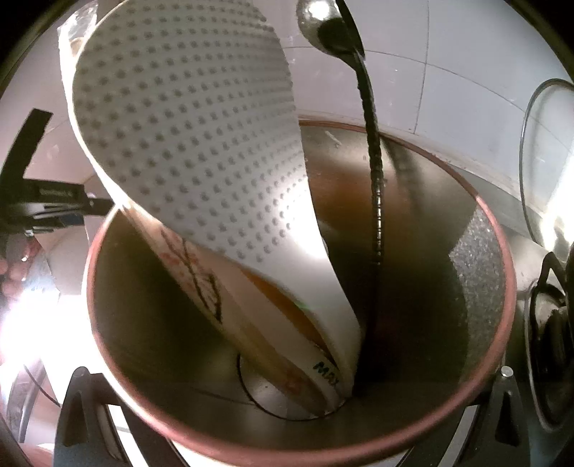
At what distance from the camera does the spot at pixel x=417, y=85 appear? No need to be exact. Write numbers in words. -> nine inches
What's the camera's distance to the spot at pixel x=390, y=93? No need to be exact. Write numbers in words. -> ten inches
distance camera the spot at pixel x=476, y=177
No need to be exact. Write numbers in words. -> ten inches
What distance is the spot at pixel x=454, y=116 from the camera at? No need to be exact. Write numbers in words. -> nine inches
At what distance from the camera does the spot at pixel x=323, y=72 appear? No need to be exact. Write numbers in words. -> ten inches
Is the spot at pixel x=443, y=112 less than 6 inches out from the lens? -> no
the camera and the spot at pixel x=429, y=85 less than 6.1 inches apart? -> no
If you stretched a string from the spot at pixel x=476, y=177 straight to the spot at pixel x=323, y=72, how long would it be? No need to be exact. Write numbers in words. -> twelve inches
